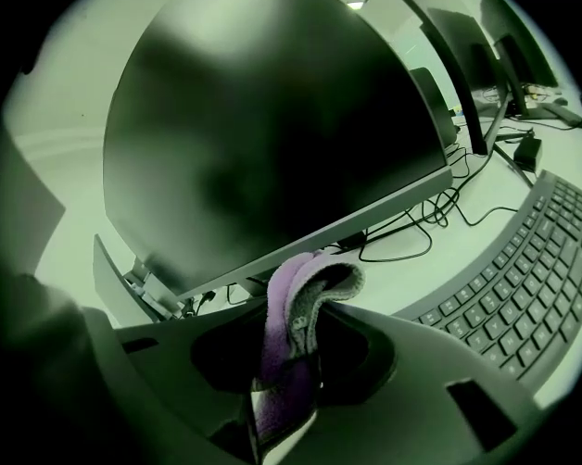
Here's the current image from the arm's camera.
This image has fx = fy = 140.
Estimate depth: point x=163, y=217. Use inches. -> 6.0 inches.
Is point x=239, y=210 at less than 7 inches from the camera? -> Yes.
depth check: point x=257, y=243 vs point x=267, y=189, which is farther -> Point x=257, y=243.
